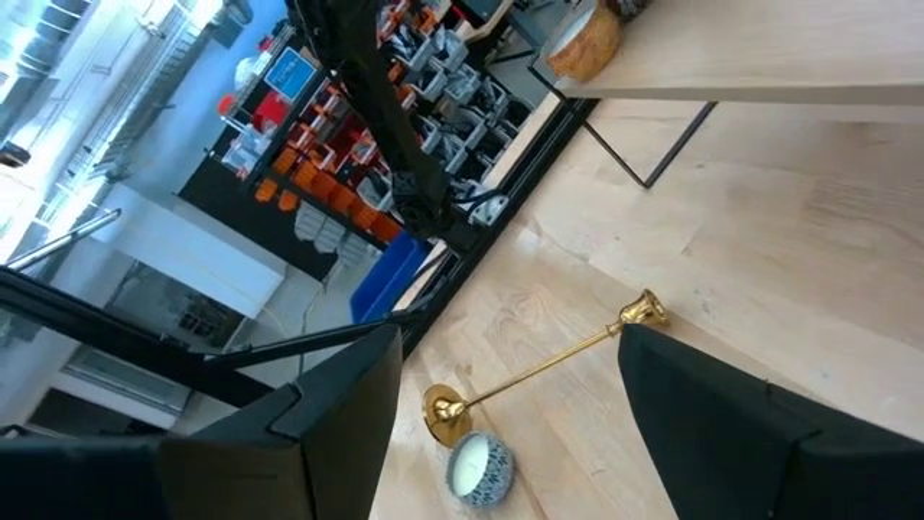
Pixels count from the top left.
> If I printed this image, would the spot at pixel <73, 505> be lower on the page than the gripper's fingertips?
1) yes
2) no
1) yes
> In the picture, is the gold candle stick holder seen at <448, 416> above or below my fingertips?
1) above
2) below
2) below
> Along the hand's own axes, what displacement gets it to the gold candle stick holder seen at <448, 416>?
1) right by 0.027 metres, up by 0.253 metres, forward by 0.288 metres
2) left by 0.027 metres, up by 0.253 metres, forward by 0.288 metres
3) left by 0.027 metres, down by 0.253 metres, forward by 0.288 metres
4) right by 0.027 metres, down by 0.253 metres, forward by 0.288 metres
3) left by 0.027 metres, down by 0.253 metres, forward by 0.288 metres
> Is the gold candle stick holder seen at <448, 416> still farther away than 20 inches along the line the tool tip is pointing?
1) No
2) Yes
1) No
